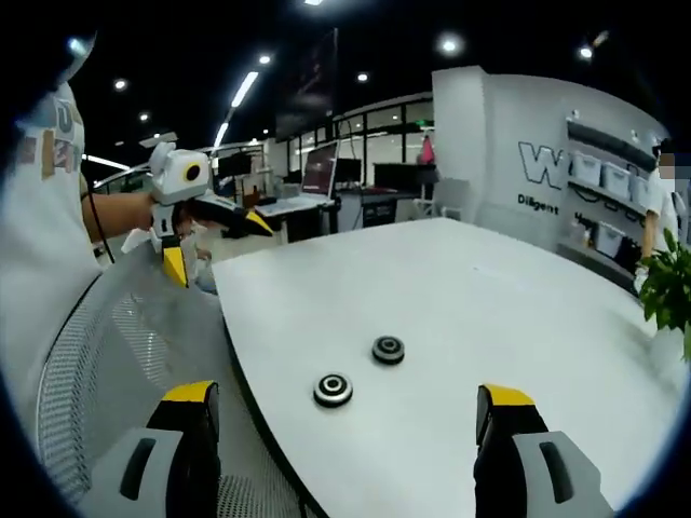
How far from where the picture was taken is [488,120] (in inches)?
63.85

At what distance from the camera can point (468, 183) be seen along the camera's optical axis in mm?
2028

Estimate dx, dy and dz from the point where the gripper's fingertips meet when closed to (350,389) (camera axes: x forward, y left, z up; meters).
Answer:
(0.099, 0.002, -0.065)

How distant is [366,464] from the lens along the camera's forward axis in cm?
15.7

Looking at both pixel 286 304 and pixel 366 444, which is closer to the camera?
pixel 366 444

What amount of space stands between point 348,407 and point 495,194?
243.4 centimetres

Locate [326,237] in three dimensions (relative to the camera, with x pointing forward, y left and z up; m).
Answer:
(0.757, 0.074, 0.115)

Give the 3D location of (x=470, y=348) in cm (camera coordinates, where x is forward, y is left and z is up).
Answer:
(29.7, -18.4, -11.4)

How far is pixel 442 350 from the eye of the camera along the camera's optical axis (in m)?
0.30

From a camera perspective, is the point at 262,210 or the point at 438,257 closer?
the point at 438,257

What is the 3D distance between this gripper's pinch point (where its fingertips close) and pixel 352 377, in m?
0.15

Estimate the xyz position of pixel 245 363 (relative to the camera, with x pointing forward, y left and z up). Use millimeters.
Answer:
(269, 139, -123)

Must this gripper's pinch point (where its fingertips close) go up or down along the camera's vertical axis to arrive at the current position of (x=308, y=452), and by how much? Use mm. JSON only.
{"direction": "down", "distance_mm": 112}

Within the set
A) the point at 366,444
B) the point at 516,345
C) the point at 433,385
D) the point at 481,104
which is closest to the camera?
the point at 366,444

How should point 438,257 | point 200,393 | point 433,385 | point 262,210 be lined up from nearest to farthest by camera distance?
point 200,393
point 433,385
point 438,257
point 262,210

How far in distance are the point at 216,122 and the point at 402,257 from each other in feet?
13.95

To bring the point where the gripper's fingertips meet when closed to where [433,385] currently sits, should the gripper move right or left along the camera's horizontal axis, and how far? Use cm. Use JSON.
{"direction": "right", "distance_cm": 10.0}

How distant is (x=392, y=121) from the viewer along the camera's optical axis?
3020 millimetres

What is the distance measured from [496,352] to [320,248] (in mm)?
528

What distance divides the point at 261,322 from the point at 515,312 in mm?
485

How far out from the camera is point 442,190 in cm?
225.3

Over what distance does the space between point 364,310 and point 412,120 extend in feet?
11.39

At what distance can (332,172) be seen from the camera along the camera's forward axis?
767 mm

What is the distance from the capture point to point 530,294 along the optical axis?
43.2cm

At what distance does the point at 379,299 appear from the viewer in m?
0.42

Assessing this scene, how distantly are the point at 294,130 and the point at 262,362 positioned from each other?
867 mm
